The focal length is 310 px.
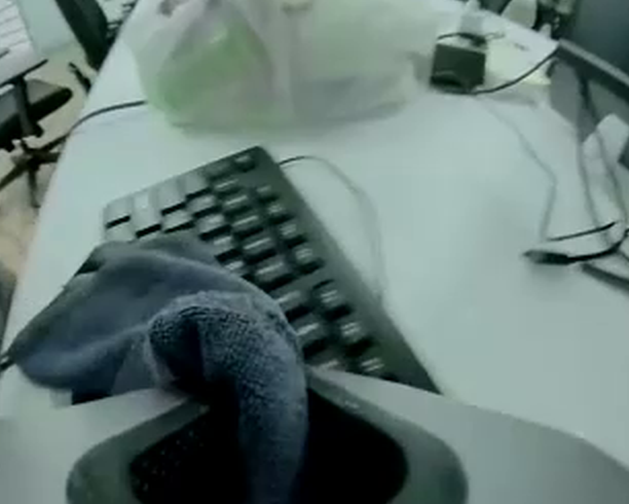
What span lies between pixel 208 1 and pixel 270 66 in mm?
82

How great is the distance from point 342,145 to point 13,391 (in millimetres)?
306

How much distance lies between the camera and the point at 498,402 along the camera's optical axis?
149mm

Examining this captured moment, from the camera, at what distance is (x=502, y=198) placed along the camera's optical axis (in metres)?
0.244

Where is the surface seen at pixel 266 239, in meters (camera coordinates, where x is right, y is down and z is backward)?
(-0.027, -0.007, -0.175)

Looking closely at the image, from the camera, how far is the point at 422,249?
0.207 meters

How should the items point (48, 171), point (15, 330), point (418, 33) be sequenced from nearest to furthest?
point (15, 330), point (418, 33), point (48, 171)

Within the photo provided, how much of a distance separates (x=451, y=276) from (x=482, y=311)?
0.095 ft

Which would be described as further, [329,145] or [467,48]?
[467,48]

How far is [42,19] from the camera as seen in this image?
203.2cm

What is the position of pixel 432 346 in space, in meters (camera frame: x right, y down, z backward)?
(0.065, 0.053, -0.167)

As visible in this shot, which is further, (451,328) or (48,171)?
(48,171)

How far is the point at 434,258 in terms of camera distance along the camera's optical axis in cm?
20.3

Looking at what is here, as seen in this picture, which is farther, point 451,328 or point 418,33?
point 418,33

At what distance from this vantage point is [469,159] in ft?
0.900

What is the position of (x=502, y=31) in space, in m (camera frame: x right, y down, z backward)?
(0.529, -0.573, -0.657)

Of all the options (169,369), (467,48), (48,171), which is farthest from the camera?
(48,171)

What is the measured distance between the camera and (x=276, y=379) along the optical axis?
0.289 ft

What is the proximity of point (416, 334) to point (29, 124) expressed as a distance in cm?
147.4

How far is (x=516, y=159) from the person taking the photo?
0.922 feet

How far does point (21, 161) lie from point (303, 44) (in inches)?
64.48

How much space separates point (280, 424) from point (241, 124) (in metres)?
0.259

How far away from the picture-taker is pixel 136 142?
0.259m
